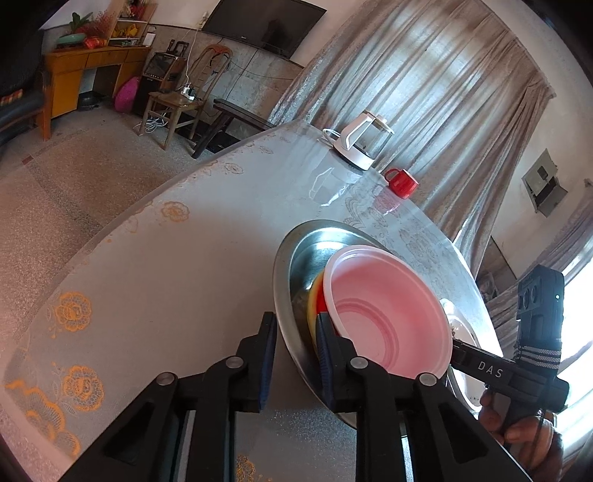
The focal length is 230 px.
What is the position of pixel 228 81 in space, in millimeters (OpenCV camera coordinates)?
(-591, -1599, 1525)

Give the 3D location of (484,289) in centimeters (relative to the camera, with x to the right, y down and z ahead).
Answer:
(231.7, 36.8, 204.5)

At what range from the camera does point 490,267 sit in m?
2.108

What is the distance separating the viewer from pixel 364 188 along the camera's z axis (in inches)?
21.04

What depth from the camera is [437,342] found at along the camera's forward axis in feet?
0.463

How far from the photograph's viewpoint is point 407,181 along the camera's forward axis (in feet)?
2.253

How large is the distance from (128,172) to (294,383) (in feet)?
5.430

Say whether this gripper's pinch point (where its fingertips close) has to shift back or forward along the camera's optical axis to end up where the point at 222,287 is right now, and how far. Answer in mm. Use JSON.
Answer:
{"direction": "forward", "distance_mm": 27}

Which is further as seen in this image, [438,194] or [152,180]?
[438,194]

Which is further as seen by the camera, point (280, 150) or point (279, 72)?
point (279, 72)

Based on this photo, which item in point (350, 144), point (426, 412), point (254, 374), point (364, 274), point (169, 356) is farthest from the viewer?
point (350, 144)

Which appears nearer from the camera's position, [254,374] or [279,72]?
[254,374]

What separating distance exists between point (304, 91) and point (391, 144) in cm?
83.0

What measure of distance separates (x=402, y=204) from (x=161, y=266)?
2.403 ft

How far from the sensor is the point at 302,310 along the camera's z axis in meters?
0.129

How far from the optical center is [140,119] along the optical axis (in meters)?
1.565

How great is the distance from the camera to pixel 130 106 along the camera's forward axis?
1.445 metres

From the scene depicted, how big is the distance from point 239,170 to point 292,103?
5.550 ft

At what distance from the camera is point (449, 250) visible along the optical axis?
0.753 metres

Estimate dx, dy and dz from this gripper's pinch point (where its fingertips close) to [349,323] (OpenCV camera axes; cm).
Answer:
(4.4, 1.6, 4.1)

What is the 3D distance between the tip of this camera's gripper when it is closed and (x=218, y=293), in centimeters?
5.9

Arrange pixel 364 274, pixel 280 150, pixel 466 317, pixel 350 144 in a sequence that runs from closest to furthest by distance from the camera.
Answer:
1. pixel 364 274
2. pixel 280 150
3. pixel 466 317
4. pixel 350 144

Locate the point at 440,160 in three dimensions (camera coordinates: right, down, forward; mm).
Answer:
(1233, -834, 1511)

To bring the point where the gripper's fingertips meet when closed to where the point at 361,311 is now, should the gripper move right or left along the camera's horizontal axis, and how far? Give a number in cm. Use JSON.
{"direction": "right", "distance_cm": 5.6}

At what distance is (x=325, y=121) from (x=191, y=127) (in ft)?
3.985

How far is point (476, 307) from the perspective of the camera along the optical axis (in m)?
0.541

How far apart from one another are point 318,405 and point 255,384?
9.5 centimetres
